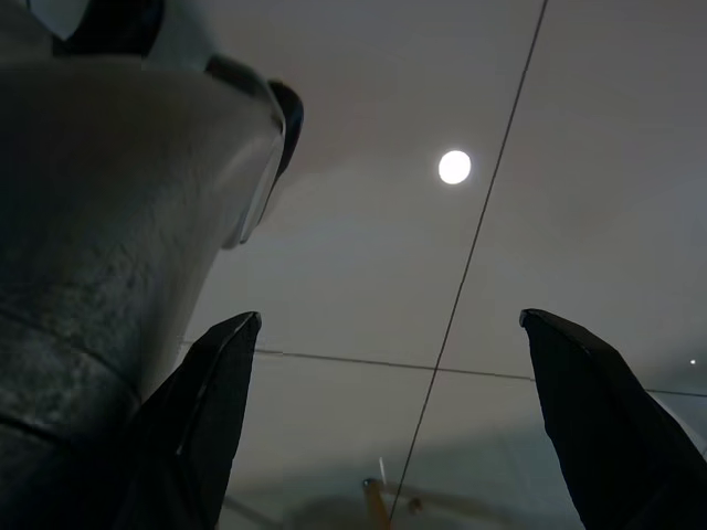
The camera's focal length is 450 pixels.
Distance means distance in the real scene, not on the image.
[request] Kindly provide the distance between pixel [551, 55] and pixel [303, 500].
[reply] Approximately 81.6 cm.
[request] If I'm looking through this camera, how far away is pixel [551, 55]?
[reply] That's 56.5 cm.
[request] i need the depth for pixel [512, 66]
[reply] Approximately 55.5 cm.
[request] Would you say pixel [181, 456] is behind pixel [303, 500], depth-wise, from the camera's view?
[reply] No.
